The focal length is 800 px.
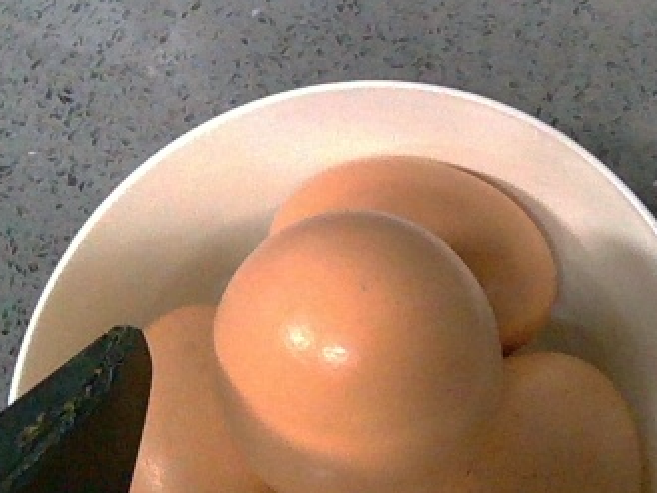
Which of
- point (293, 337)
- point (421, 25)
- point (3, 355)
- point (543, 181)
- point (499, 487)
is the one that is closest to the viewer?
point (293, 337)

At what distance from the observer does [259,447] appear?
11.1 centimetres

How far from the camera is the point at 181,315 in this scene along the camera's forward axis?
15.2 cm

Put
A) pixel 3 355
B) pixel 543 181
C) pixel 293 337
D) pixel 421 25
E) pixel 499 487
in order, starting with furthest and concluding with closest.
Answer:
1. pixel 421 25
2. pixel 3 355
3. pixel 543 181
4. pixel 499 487
5. pixel 293 337

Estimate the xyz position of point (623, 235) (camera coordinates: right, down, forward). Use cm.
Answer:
(5.5, -0.2, 14.4)

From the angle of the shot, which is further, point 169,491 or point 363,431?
point 169,491

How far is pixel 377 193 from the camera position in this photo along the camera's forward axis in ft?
0.501

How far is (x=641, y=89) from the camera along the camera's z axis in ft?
0.652

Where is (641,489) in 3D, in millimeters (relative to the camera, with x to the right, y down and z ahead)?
(53, 41, 135)

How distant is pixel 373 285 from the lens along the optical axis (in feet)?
0.329

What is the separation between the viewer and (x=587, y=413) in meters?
0.136

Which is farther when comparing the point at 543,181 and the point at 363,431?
the point at 543,181

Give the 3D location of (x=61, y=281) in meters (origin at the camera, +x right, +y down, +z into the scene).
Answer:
(-0.047, 0.006, 0.146)

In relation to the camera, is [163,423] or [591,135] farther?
[591,135]

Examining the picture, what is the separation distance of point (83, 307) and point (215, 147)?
38 millimetres

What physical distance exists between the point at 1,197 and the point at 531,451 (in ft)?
0.478

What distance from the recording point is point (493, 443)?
131 millimetres

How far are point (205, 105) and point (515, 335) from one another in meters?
0.106

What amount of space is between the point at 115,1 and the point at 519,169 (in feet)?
0.443

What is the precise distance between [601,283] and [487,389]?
53 millimetres

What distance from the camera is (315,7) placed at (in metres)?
0.220

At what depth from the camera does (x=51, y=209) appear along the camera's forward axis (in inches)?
8.02

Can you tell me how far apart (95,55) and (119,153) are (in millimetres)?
33
